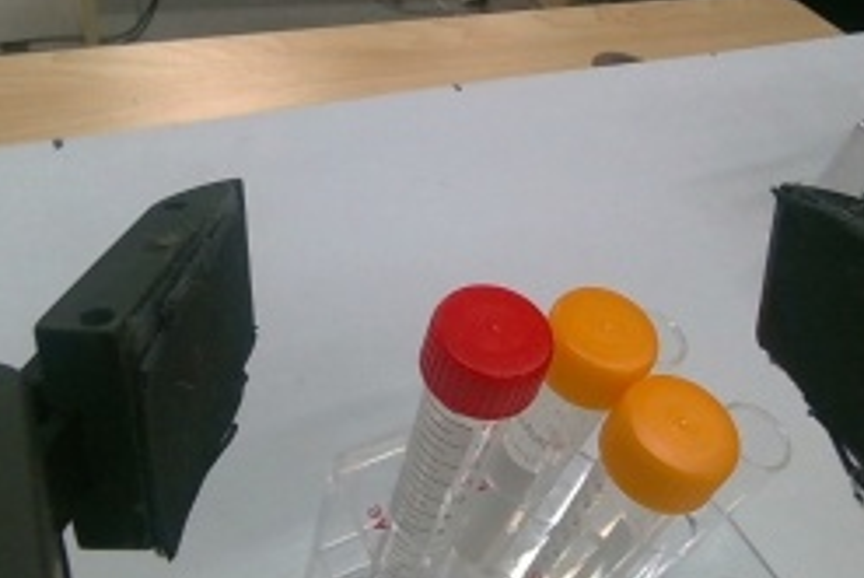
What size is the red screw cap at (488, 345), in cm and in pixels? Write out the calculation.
Real size ≈ 2.1 cm
Endpoints: (465, 415), (506, 292)
Apparent size = √((506 - 465)² + (415 - 292)²) = 130 px
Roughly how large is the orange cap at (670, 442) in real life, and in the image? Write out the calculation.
Real size ≈ 2.1 cm
Endpoints: (626, 494), (708, 398)
Apparent size = √((708 - 626)² + (494 - 398)²) = 126 px
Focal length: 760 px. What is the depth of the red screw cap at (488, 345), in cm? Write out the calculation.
Depth = focal length × real size / apparent size = 760 × 2.1 / 130 = 12.3 cm
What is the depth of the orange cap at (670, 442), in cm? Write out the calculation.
Depth = focal length × real size / apparent size = 760 × 2.1 / 126 = 12.7 cm
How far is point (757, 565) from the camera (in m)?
0.240
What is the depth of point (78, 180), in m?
0.306
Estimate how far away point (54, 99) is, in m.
0.372
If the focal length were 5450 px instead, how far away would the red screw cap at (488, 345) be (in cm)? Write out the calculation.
Depth = focal length × real size / apparent size = 5450 × 2.1 / 130 = 88.0 cm
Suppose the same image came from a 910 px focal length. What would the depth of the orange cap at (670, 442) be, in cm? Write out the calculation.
Depth = focal length × real size / apparent size = 910 × 2.1 / 126 = 15.2 cm
